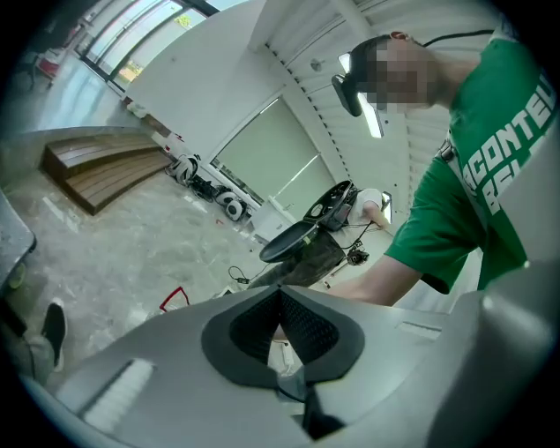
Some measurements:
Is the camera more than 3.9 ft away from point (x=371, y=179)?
yep
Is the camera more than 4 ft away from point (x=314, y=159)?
yep
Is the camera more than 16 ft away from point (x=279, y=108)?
nope
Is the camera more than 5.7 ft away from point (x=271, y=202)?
yep
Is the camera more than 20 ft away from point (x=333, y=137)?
nope
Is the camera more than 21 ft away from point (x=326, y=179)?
nope
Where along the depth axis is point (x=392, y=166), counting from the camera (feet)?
6.5 ft
